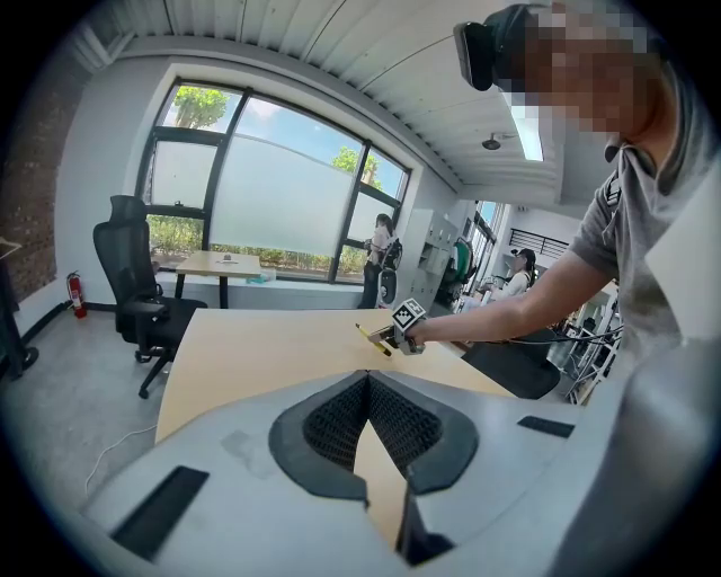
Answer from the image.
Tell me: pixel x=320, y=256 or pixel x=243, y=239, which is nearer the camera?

Pixel x=243, y=239.

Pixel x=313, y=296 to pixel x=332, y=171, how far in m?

1.77 meters.

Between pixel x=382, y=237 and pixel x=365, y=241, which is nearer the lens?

Pixel x=382, y=237.

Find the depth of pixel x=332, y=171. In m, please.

2.09 meters.

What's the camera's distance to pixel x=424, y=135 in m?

1.98 meters.

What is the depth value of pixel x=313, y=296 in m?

2.35 meters.

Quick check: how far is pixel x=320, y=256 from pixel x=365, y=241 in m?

0.77 meters.

